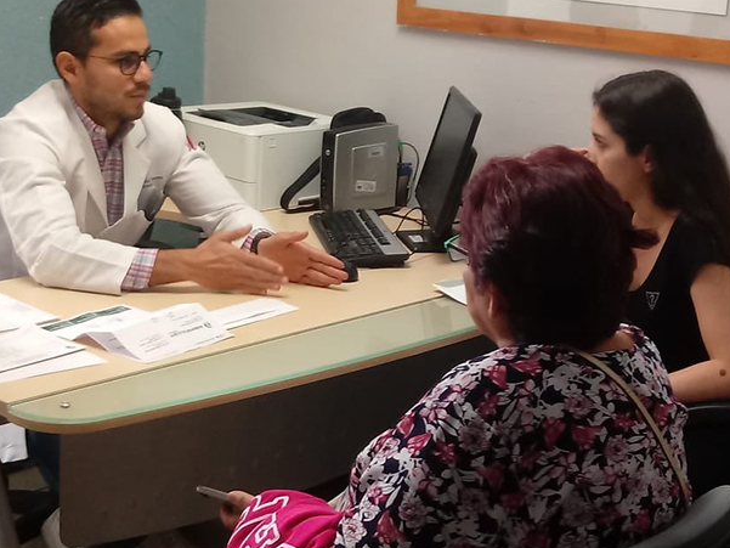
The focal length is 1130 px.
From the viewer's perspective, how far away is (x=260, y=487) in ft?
8.20

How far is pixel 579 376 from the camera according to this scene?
1.27 m

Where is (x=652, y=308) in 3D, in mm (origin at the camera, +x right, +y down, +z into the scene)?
(580, 68, 2268)

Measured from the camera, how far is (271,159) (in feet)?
10.1

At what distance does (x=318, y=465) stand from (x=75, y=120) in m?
0.97

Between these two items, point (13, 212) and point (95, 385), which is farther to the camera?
point (13, 212)

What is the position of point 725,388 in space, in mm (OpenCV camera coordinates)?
(688, 218, 2148)

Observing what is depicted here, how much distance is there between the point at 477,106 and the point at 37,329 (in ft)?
4.73

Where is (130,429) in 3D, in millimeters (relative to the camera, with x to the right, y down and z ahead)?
(-457, 303, 2208)

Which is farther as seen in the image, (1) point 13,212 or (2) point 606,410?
(1) point 13,212

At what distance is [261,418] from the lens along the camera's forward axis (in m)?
2.46

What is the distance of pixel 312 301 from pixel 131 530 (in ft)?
1.90

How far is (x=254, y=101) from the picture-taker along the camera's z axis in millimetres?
3587

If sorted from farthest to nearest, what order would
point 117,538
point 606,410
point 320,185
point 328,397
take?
point 320,185, point 328,397, point 117,538, point 606,410

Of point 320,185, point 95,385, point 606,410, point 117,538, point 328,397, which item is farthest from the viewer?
point 320,185

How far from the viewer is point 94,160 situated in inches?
101

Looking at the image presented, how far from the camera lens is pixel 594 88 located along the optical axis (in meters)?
2.78

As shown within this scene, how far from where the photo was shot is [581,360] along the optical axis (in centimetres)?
129

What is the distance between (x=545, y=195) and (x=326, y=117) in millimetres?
2081

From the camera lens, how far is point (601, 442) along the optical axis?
4.11 feet

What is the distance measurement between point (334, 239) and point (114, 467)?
833mm

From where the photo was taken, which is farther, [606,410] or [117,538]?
[117,538]

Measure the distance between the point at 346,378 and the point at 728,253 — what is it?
929mm
